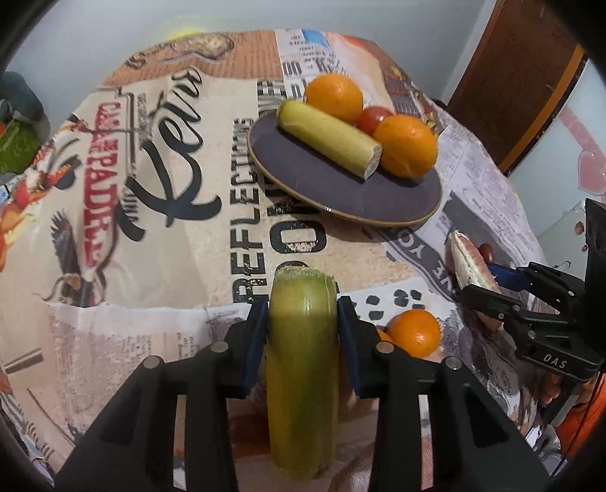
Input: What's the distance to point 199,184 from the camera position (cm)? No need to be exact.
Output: 18 centimetres
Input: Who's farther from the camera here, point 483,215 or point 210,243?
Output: point 483,215
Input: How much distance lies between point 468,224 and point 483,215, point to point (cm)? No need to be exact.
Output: 4 centimetres
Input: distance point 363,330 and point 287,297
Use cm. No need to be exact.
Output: 4 centimetres
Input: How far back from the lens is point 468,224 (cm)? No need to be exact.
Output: 21 centimetres
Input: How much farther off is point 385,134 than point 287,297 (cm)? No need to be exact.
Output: 7 centimetres
